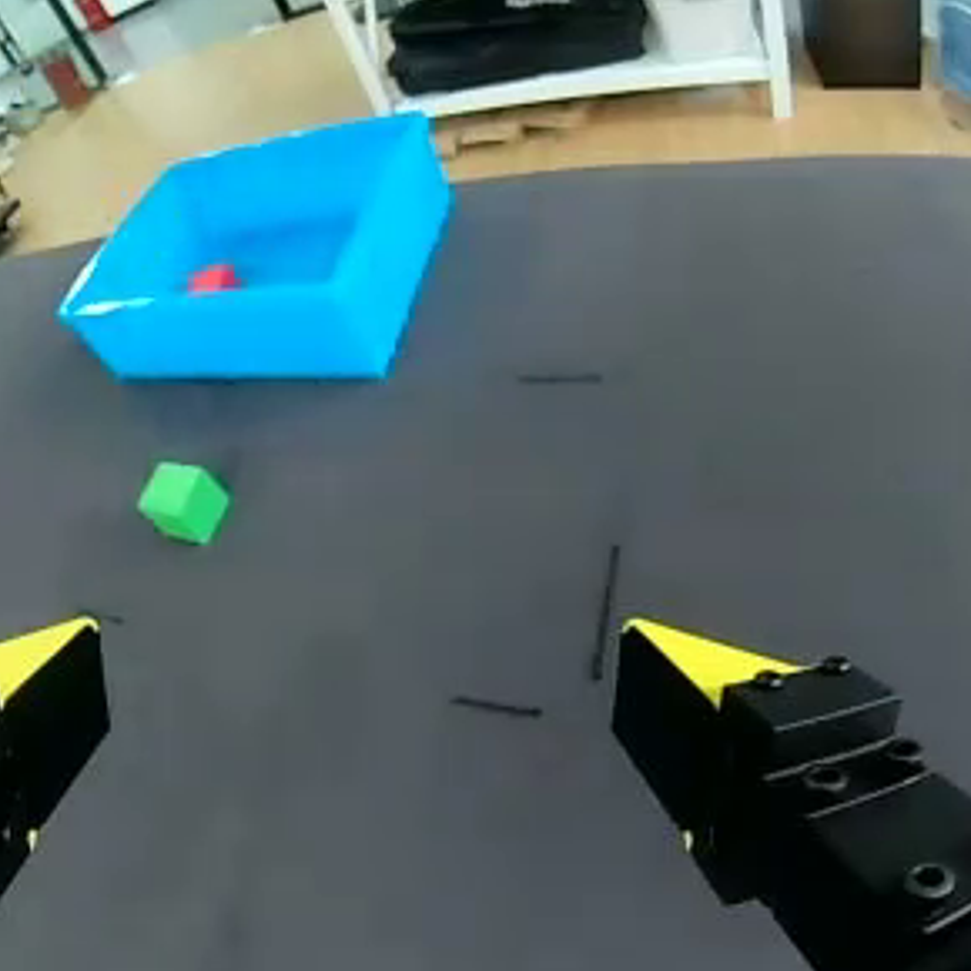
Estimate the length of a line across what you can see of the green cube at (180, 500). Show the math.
True size ~ 4.7 cm
Endpoints: (144, 482), (222, 521)
Size in the image = sqrt((222 - 144)**2 + (521 - 482)**2) = 87 px
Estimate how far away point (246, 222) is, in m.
0.535
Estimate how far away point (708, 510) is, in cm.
26.9
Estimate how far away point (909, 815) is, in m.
0.049
